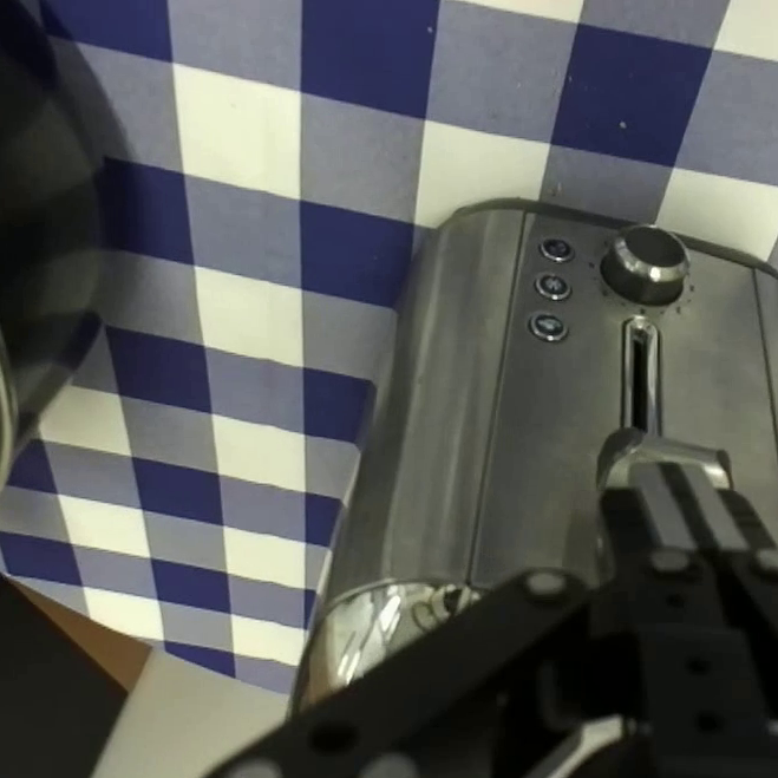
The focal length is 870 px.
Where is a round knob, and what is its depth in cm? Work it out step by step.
Position in the image: (644, 267)
Edge pixels: (611, 247), (682, 283)
Apparent size = √((682 − 611)² + (283 − 247)²) = 80 px
Physical size ≈ 2.5 cm
Depth = focal length × physical size ÷ apparent size = 870 × 2.5 ÷ 80 = 27.2 cm
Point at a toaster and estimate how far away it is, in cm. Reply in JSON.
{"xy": [602, 338], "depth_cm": 25.9}
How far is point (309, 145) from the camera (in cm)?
31.1
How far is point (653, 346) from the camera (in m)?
0.261
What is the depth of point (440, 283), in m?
0.280
